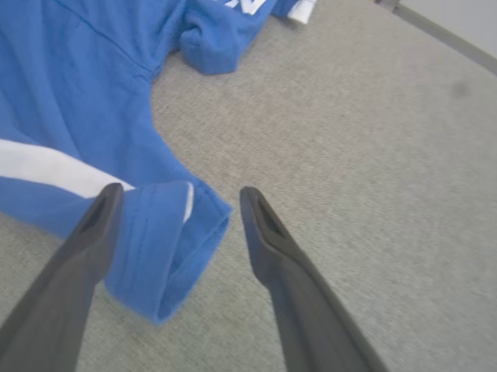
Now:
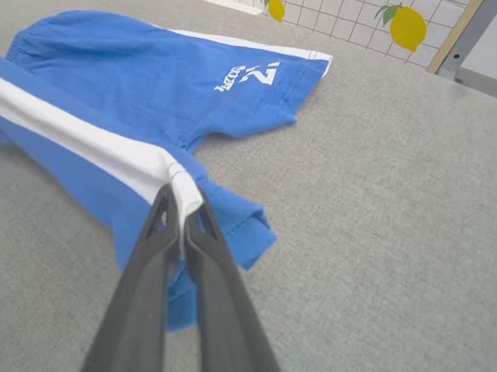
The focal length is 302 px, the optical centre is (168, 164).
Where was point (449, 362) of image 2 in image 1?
hidden
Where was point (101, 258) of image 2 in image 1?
out of view
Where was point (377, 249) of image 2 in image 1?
[221, 155]
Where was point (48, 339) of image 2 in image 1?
out of view
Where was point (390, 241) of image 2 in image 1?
[238, 148]
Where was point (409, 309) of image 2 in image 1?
[236, 215]
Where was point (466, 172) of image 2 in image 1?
[341, 85]
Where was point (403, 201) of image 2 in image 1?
[264, 109]
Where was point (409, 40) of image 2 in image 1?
out of view
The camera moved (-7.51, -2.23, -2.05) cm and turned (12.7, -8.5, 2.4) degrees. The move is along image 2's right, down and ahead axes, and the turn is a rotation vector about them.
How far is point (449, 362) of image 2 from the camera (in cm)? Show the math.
In image 1: hidden, so can't triangulate
Estimated depth ≈ 15.0 cm
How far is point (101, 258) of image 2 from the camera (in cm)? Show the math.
In image 1: out of view, so can't triangulate
Estimated depth ≈ 20.3 cm
